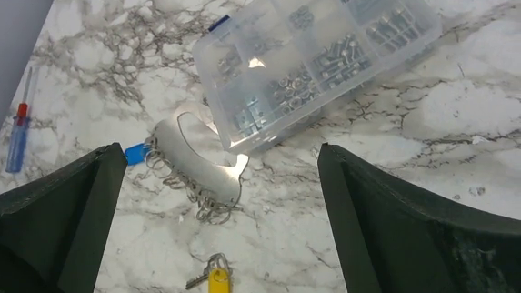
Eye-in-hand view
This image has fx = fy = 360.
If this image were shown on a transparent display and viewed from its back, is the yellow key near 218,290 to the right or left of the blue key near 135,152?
left
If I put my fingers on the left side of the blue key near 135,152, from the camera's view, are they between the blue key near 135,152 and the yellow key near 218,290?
no
